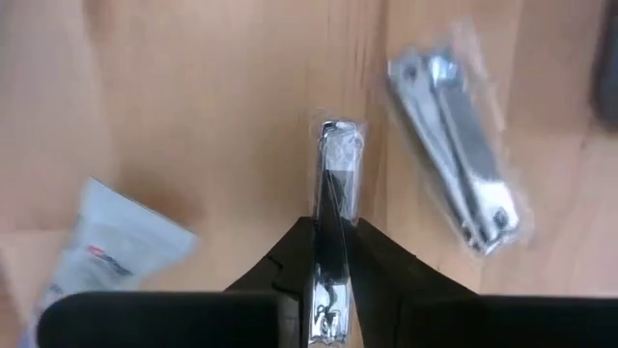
Question: I need to know if the surface at column 85, row 271 is closer than 5 cm to the camera.
Answer: no

Question: Check whether the distance from the camera to the surface at column 603, row 31 is below 30 cm.
Answer: yes

Question: Please report the distance between the lens and the surface at column 244, row 24.
Answer: 10.3 cm

Question: Can you measure the surface at column 538, row 61 to the surface at column 425, row 210?
Answer: 6.9 cm

